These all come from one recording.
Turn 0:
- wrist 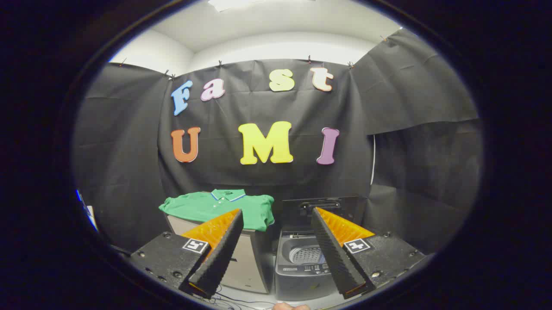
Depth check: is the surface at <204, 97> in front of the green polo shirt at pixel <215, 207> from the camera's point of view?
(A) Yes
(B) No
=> B
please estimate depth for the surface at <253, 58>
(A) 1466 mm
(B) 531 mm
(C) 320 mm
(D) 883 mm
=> D
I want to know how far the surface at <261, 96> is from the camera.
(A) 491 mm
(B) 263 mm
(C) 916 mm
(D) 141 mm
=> C
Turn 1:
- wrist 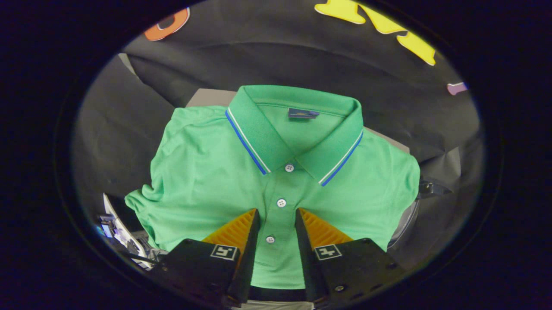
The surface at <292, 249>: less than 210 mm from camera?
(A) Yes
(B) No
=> A
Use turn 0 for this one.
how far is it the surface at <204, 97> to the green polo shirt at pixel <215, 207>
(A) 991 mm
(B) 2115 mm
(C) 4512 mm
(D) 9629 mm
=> A
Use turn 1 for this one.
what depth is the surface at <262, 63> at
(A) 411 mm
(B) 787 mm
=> A
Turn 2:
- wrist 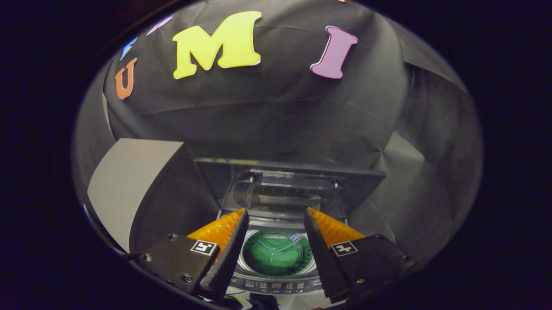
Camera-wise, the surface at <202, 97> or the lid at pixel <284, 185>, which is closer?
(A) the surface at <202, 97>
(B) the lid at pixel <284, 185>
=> B
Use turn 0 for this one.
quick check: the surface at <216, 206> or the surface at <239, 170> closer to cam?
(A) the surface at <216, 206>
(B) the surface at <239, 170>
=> A
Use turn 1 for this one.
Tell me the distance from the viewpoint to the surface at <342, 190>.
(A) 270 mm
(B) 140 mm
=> B
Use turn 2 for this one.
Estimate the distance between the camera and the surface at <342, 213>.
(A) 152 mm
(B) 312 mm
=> B
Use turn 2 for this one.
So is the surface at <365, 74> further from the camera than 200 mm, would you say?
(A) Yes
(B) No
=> A
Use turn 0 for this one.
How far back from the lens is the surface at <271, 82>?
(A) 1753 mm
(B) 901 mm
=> B
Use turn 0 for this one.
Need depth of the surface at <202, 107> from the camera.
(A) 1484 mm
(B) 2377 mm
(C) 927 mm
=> C
